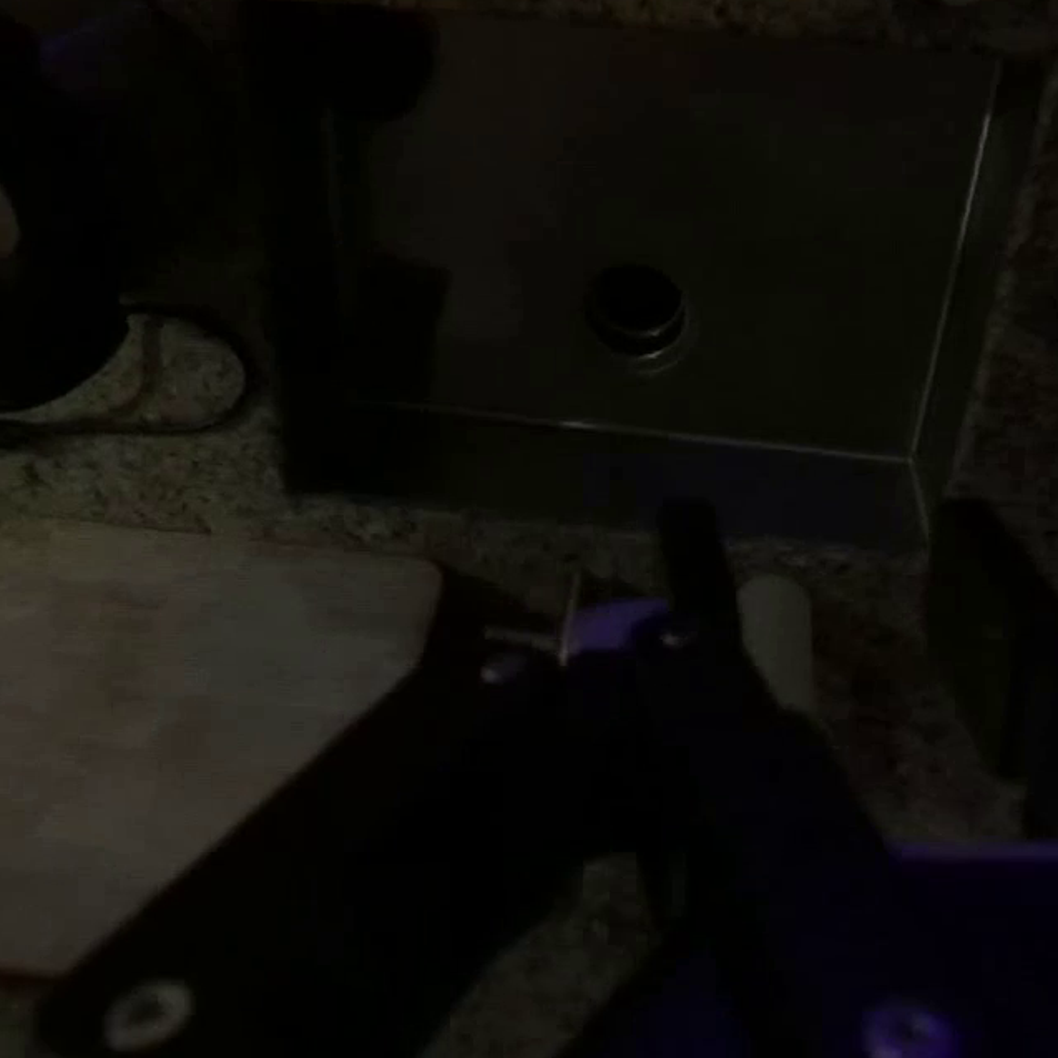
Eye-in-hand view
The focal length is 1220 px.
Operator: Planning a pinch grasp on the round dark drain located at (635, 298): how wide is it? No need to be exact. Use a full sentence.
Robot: The round dark drain located at (635, 298) measures 9 cm across.
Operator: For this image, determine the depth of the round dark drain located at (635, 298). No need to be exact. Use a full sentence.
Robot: Looking through the camera, the round dark drain located at (635, 298) is about 104 cm away.
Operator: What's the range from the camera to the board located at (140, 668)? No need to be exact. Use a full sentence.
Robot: Along the camera's viewing axis, the board located at (140, 668) is 92 cm out.
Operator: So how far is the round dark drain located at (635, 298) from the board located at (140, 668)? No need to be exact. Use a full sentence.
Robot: The round dark drain located at (635, 298) and the board located at (140, 668) sit about 49 cm from each other.
